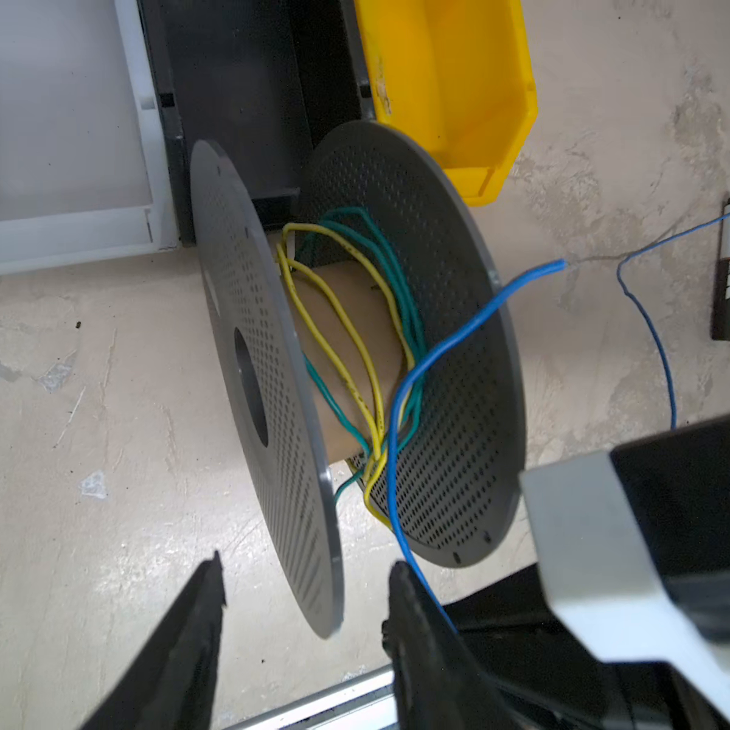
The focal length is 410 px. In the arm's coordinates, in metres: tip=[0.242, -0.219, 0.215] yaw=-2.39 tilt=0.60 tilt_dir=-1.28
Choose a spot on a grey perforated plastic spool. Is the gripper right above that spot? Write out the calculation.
Grey perforated plastic spool: pixel (314, 571)
Where the gripper would land: (217, 448)
Gap right in the image ≈ 0.016 m
Gap up in the image ≈ -0.015 m
Image right, in the arm's axes = (cos(yaw), sin(yaw)) = (cos(-2.39), sin(-2.39)) = (-0.731, -0.683)
Image up, in the arm's axes = (-sin(yaw), cos(yaw)) = (0.683, -0.731)
Move = gap right × image right + gap up × image up = 0.016 × (-0.731, -0.683) + (-0.015) × (0.683, -0.731) = (-0.022, 0.000) m
Target = tip + move = (0.242, -0.219) + (-0.022, 0.000) = (0.220, -0.219) m
Length of the move = √((-0.022)² + 0.000²) = 0.022 m
Lined up (within 0.02 m)? 0.022 ≥ 0.02, so no
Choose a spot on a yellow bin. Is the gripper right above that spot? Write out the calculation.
Yellow bin: pixel (452, 84)
Where the gripper would land: (217, 448)
Gap right in the image ≈ 0.181 m
Gap up in the image ≈ 0.264 m
Image right, in the arm's axes = (cos(yaw), sin(yaw)) = (cos(-2.39), sin(-2.39)) = (-0.731, -0.683)
Image up, in the arm's axes = (-sin(yaw), cos(yaw)) = (0.683, -0.731)
Move = gap right × image right + gap up × image up = 0.181 × (-0.731, -0.683) + 0.264 × (0.683, -0.731) = (0.048, -0.317) m
Target = tip + move = (0.242, -0.219) + (0.048, -0.317) = (0.290, -0.536) m
Length of the move = √(0.048² + (-0.317)²) = 0.321 m
Lined up (within 0.02 m)? 0.321 ≥ 0.02, so no
